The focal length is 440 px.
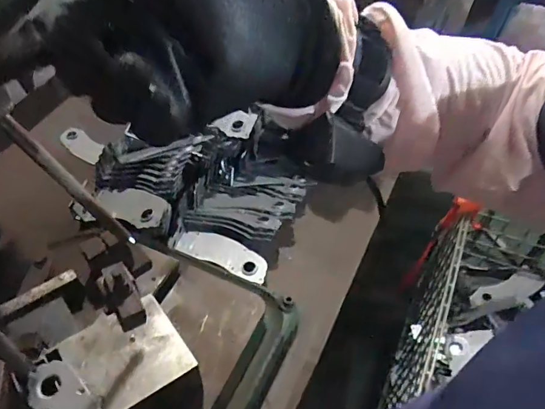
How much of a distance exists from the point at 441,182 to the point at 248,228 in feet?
1.369

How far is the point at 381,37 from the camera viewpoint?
27.2 cm

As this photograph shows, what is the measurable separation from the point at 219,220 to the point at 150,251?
0.156 metres

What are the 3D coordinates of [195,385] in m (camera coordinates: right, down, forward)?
(-0.092, 0.215, 0.493)

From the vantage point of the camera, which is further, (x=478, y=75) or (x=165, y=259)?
(x=165, y=259)

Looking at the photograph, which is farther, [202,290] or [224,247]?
[224,247]

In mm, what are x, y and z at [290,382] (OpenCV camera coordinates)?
(24, 259, 618)

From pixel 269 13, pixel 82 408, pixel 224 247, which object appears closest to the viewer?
pixel 269 13

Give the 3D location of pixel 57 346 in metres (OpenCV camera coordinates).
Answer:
(-0.251, 0.165, 0.473)

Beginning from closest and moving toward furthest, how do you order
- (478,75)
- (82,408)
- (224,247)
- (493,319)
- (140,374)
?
(478,75), (82,408), (140,374), (224,247), (493,319)

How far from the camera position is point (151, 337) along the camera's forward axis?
19.46 inches

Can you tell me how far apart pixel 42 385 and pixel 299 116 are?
1.319ft

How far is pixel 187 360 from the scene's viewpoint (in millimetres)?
472

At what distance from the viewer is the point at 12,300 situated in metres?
0.542

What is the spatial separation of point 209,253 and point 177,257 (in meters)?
0.068

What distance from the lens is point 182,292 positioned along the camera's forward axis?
62.9 cm

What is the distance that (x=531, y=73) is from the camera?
0.329 m

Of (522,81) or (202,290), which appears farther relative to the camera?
(202,290)

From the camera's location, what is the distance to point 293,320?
65.2 centimetres

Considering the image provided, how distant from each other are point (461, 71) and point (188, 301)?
45.3 cm

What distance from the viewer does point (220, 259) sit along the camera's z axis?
0.726 metres

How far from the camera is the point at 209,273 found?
65.4 centimetres
